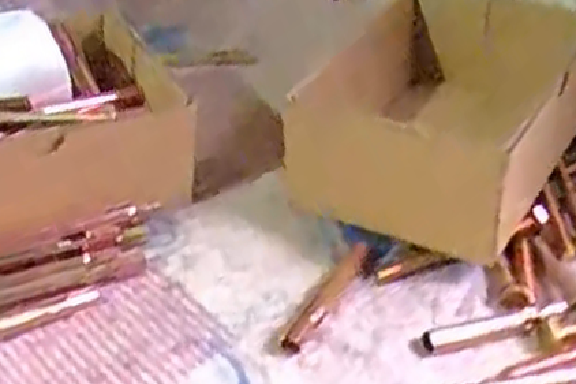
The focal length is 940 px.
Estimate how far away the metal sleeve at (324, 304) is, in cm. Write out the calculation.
Endpoints: (368, 246), (281, 348)
Actual span ≈ 7.0 cm
Span in pixels = √((368 - 281)² + (348 - 246)²) = 134 px
Distance from the camera = focal length · actual span / span in pixels = 940 · 7.0 / 134 = 49.1 cm
